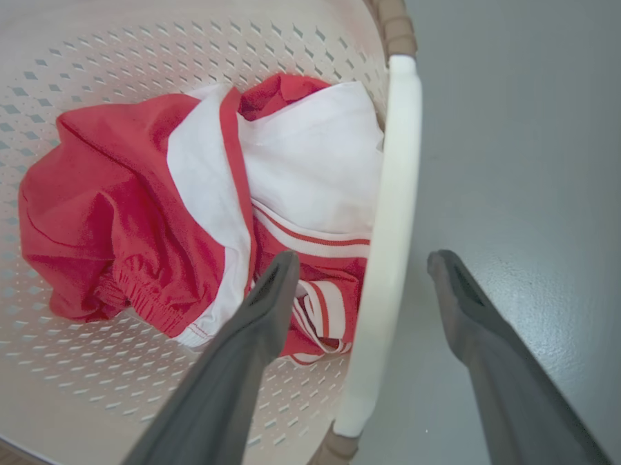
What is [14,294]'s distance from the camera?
24.5 cm

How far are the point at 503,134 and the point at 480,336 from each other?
18.3 centimetres

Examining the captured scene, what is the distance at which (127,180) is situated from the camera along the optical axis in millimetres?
217

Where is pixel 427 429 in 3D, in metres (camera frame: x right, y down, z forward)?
(0.074, 0.125, 0.204)

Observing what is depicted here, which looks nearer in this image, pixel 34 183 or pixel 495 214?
pixel 495 214

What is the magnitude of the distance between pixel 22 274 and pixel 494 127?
1.108 ft

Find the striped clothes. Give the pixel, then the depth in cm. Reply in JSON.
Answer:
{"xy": [318, 241], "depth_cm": 18.7}

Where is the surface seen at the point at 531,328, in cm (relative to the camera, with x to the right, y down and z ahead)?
(13.4, 5.9, 18.8)

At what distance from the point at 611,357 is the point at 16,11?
383 mm

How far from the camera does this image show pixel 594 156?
18.5 cm

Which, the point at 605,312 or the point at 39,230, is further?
the point at 39,230

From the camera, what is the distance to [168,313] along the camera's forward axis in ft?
0.677

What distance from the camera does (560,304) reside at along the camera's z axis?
184 mm

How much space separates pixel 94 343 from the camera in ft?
0.807

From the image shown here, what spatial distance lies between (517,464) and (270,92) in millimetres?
209

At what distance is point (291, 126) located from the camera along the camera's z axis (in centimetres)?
19.7

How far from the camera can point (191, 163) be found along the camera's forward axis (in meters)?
0.188
